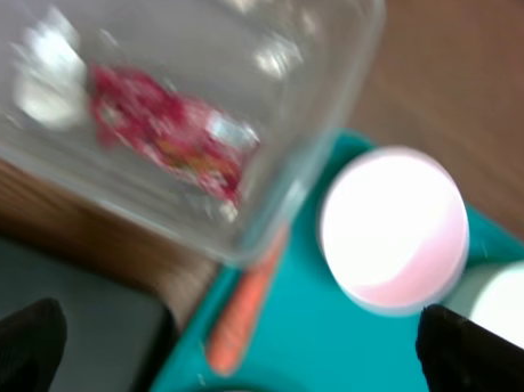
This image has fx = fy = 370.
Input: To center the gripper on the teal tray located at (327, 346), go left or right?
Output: Right.
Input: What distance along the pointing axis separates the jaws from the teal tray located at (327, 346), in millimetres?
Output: I'd say 156 mm.
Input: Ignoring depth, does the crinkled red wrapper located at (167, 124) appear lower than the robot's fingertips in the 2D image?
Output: No.
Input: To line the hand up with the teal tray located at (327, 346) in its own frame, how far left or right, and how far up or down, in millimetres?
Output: It's 73 mm to the right and 192 mm down.
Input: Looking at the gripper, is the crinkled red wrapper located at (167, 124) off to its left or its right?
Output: I'd say left.
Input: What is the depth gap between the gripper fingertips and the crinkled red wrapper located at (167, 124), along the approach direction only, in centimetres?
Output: I'd say 18.8 cm.
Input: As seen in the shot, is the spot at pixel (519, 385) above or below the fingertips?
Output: In the shot, the spot at pixel (519, 385) is below the fingertips.
